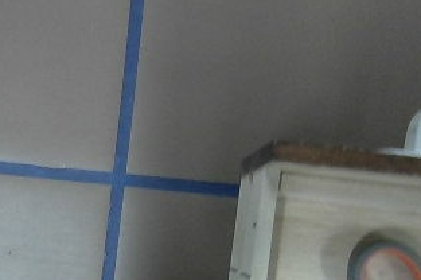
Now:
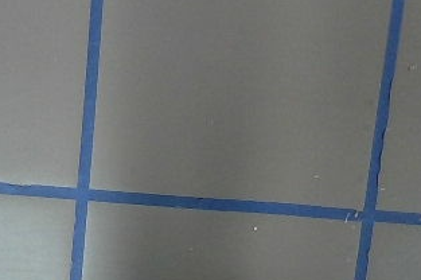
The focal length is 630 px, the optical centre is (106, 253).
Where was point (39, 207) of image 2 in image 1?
[71, 193]
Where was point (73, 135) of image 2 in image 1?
[110, 114]
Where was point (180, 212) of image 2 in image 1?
[226, 201]
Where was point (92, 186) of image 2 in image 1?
[129, 170]
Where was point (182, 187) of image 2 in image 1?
[229, 174]
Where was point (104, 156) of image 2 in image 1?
[143, 139]
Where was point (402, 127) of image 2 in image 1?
out of view
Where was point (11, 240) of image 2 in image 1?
[40, 228]
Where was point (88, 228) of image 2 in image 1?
[123, 217]
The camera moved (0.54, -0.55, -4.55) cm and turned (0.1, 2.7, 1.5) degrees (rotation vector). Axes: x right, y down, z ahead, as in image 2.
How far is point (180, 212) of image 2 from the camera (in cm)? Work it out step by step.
Same point in image 1: (226, 201)
Lens distortion: small
Without the rotation = (226, 201) rotated by (-0.1, -2.7, -1.5) degrees = (194, 200)
Parallax in x = 194 - 180 = 14 px
Pixels from centre = 194 - 106 = 88 px
Depth = (focal length * move right - pixels from centre * move ahead) / parallax = (630 * 0.54 - 88 * (-4.55)) / 14 = (340.2 - (-400.4)) / 14 = 740.6 / 14 = 52.9 cm
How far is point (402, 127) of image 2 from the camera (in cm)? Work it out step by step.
Same point in image 1: out of view, so can't triangulate
Depth by eye: about 51.7 cm
